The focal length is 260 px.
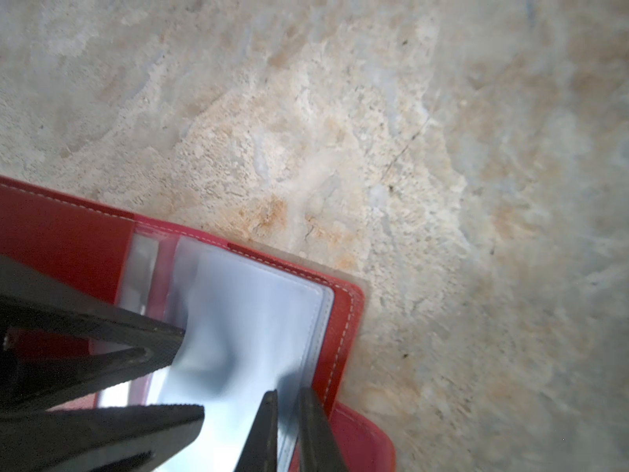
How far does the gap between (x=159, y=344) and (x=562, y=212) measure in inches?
5.51

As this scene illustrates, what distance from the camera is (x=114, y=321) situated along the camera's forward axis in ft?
0.241

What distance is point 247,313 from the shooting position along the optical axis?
10.5cm

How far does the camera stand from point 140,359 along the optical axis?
98mm

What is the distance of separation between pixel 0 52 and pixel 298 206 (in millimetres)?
231

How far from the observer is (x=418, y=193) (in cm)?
9.6

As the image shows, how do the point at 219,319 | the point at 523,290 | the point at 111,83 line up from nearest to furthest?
1. the point at 523,290
2. the point at 219,319
3. the point at 111,83

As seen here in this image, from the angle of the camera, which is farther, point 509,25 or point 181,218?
point 181,218

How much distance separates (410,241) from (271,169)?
60mm

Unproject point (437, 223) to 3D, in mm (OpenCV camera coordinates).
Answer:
(40, -3, 94)

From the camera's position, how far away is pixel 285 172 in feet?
0.355

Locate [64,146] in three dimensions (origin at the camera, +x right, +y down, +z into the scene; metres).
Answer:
(-0.145, -0.049, 0.142)

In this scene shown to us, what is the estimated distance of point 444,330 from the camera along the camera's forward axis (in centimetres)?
9.1

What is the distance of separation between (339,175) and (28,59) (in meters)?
0.210

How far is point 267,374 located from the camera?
0.101m

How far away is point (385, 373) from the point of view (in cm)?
9.4

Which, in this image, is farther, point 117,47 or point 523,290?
point 117,47
